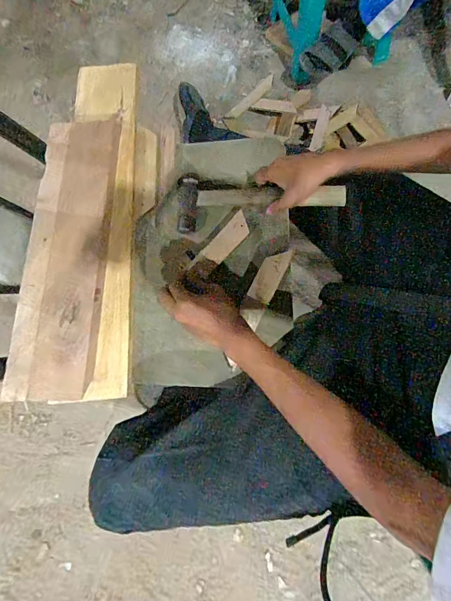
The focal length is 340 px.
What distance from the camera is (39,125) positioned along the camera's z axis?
1180 millimetres

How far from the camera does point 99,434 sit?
949 mm

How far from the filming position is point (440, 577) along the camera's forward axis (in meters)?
0.27

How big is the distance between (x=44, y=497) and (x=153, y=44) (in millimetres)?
1377

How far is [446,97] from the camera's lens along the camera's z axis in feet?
2.84

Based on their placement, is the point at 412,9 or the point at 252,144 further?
the point at 412,9

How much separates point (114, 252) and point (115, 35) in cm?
105.3

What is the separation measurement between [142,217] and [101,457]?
0.32 meters

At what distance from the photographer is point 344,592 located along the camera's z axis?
882 mm

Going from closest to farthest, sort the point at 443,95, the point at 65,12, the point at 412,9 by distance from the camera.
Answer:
1. the point at 412,9
2. the point at 443,95
3. the point at 65,12

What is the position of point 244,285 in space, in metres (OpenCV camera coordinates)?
(0.030, -0.034, 0.507)

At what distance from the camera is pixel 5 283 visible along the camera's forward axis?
1.686ft

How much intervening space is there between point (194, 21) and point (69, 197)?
1.05 meters

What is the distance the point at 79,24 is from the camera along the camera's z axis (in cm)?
102.2

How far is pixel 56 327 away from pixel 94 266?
0.09 metres

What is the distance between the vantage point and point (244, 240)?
51.7 cm

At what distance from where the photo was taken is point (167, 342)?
0.53 m

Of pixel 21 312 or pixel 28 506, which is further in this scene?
pixel 28 506

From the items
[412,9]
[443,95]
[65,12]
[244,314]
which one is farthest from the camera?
[65,12]

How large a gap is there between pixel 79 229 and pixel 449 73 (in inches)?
46.26

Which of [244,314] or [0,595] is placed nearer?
[244,314]

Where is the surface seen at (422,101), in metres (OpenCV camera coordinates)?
(0.638, -0.650, 0.922)

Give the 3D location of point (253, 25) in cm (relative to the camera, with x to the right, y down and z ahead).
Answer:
(9.7, -99.2, 100.0)
